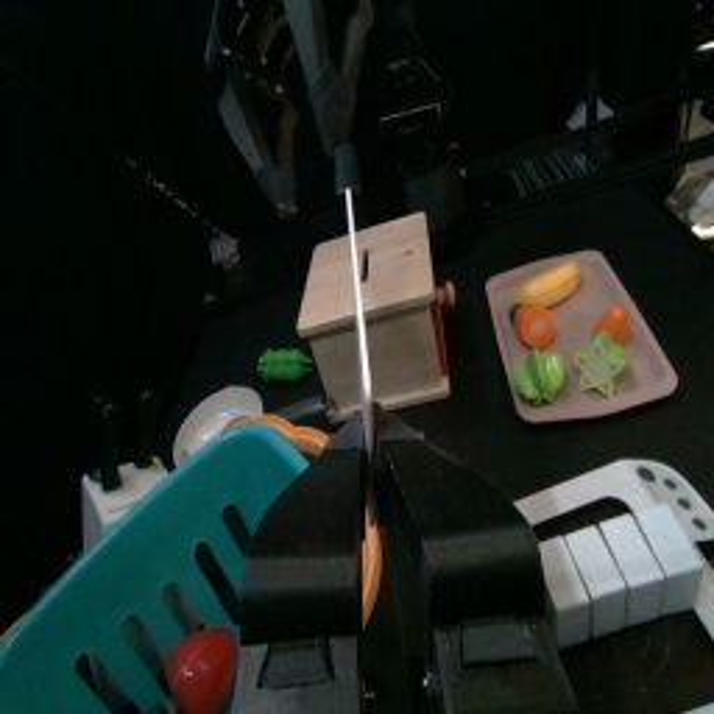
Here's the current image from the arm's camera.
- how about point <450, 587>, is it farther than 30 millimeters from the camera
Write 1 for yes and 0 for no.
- 1
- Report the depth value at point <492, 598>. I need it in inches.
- 2.8 inches
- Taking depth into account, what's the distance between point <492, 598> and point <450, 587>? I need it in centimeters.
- 0.7 centimeters
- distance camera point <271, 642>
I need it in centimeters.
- 7.0 centimeters
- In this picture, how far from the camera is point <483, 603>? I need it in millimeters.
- 72 millimeters
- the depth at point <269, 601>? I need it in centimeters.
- 7.0 centimeters
